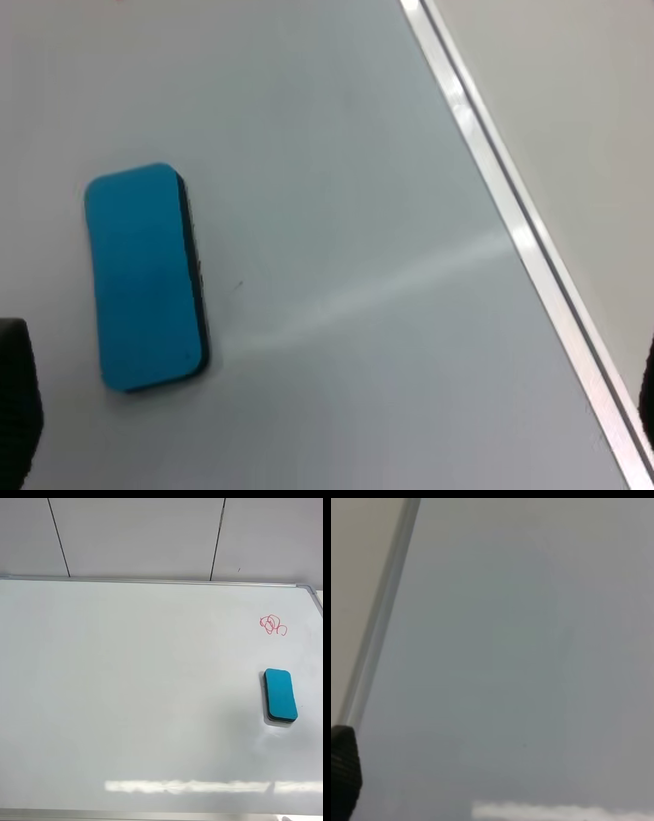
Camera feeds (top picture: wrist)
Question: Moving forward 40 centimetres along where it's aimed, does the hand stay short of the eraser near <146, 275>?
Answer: no

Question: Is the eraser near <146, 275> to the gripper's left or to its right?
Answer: left

